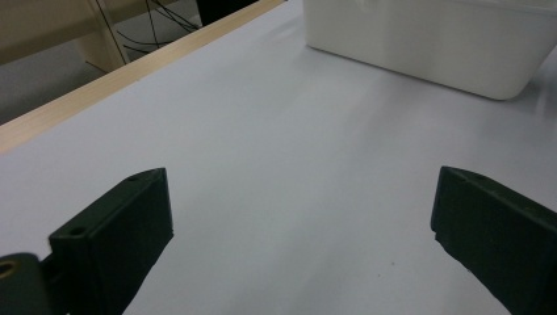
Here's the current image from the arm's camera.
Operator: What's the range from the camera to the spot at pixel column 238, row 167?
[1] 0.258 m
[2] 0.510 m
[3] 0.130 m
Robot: 1
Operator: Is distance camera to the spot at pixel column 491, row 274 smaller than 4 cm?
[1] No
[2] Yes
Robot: 1
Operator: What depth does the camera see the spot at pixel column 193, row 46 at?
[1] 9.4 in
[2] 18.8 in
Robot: 2
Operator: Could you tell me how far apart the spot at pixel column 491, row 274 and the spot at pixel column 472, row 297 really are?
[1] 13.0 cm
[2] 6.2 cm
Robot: 1
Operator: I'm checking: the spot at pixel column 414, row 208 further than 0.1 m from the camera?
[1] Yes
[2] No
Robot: 1
